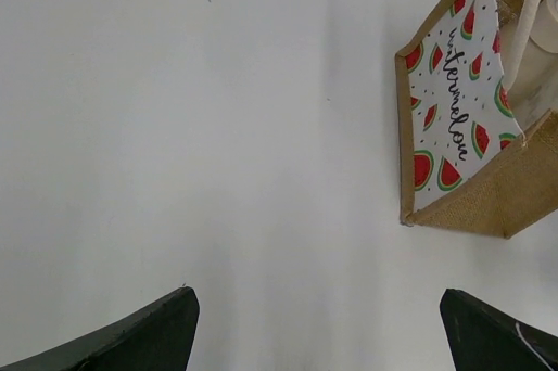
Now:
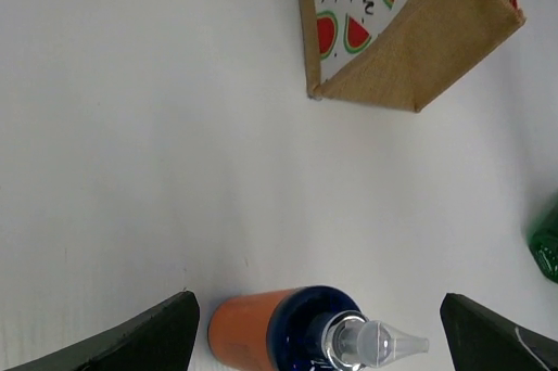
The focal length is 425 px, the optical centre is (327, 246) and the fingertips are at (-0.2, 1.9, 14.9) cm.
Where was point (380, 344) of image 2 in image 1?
out of view
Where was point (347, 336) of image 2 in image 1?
out of view
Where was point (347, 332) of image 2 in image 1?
out of view
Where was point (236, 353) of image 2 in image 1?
out of view
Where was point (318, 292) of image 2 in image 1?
out of view
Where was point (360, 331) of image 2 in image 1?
out of view
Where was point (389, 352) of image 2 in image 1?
out of view
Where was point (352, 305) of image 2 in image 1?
out of view
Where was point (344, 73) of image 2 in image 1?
[435, 206]
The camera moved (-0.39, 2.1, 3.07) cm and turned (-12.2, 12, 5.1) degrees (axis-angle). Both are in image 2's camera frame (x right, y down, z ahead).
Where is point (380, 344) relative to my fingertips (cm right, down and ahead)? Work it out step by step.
Same point in image 1: out of view, so can't triangulate
Depth by eye ≈ 17.3 cm
Right of the camera = (x - centre x) * depth / focal length = (380 - 327) * 17.3 / 425 = 2.2 cm
Down from the camera = (y - centre y) * depth / focal length = (344 - 246) * 17.3 / 425 = 4.0 cm
Offset = (right, down, depth) - fingertips = (2.2, 4.0, 17.3) - (-0.2, 1.9, 14.9) = (2.4, 2.1, 2.4) cm
Would the fingertips close on that exact spot? no
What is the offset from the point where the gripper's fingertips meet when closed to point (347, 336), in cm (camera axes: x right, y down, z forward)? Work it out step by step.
Same point in image 1: out of view, so can't triangulate
Depth by eye ≈ 18.4 cm
Right of the camera = (x - centre x) * depth / focal length = (347 - 327) * 18.4 / 425 = 0.9 cm
Down from the camera = (y - centre y) * depth / focal length = (336 - 246) * 18.4 / 425 = 3.9 cm
Offset = (right, down, depth) - fingertips = (0.9, 3.9, 18.4) - (-0.2, 1.9, 14.9) = (1.1, 2.0, 3.5) cm
Would the fingertips close on that exact spot? no
